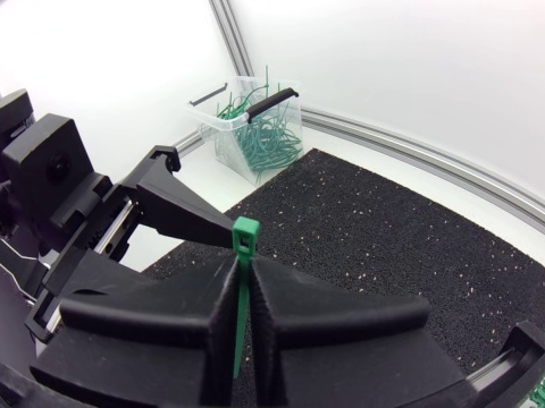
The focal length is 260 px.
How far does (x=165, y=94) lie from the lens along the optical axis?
0.668 meters

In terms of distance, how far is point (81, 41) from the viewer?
439 mm

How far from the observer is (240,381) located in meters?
0.265

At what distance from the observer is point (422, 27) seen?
30.7cm

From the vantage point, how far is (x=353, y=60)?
47.8 cm

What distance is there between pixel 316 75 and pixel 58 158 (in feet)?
2.047

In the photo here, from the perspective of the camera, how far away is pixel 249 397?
0.814ft

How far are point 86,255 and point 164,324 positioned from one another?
9.8 centimetres

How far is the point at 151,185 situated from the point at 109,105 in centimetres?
63.5

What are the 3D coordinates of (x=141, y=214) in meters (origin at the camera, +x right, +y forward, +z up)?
(-0.089, 0.160, -0.008)

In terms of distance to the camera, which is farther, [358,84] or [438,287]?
[358,84]

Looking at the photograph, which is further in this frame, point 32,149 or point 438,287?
point 438,287

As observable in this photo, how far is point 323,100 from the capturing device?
2.090 ft

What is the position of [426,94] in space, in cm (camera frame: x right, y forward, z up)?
(29.9, 39.6, 20.1)

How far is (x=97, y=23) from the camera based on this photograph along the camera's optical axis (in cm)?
44.0

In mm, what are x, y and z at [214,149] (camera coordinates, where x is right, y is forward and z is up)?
(-146, 629, 139)

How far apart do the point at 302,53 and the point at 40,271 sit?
2.402 feet

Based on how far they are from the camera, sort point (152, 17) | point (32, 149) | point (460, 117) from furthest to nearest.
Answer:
point (152, 17)
point (460, 117)
point (32, 149)

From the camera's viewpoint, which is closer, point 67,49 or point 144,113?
point 67,49

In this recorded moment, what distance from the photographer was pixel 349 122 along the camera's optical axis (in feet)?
1.923

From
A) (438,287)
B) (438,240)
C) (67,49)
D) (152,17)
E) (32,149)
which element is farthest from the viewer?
(152,17)

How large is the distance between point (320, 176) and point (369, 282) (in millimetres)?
246

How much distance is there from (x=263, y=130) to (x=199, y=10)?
0.497m
